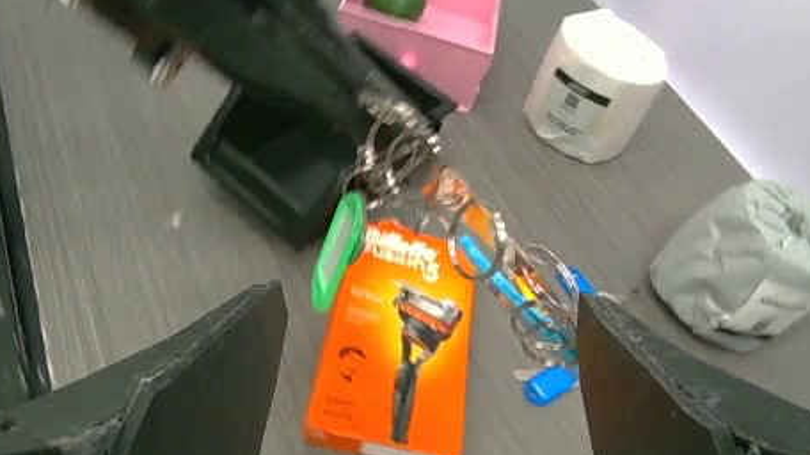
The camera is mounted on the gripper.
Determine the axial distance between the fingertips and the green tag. 7.1 cm
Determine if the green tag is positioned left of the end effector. Yes
